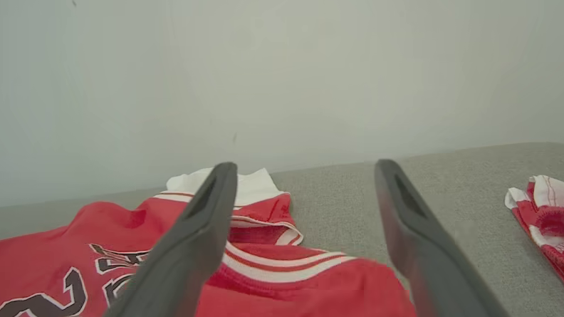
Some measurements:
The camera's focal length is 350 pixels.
**Question:** Quick one: the surface at (72, 18) or the surface at (129, 239), which is farther out from the camera?
**Answer:** the surface at (72, 18)

**Question:** Quick one: the surface at (202, 155) or the surface at (523, 216), which is farther out from the camera?
**Answer:** the surface at (202, 155)

**Question:** Quick one: the surface at (445, 159) or the surface at (68, 95), which is farther out from the camera?
**Answer:** the surface at (68, 95)

